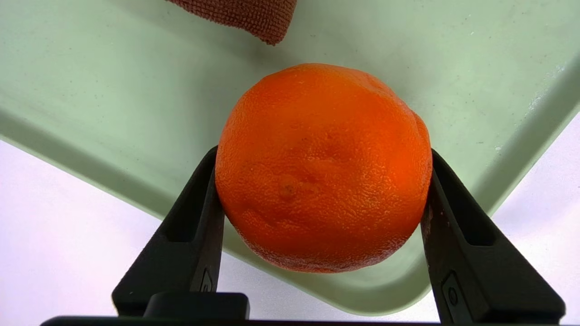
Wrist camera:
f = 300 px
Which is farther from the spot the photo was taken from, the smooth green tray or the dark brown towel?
Probably the smooth green tray.
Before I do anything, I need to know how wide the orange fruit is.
Close to 64 millimetres.
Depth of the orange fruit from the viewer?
Depth: 77 millimetres.
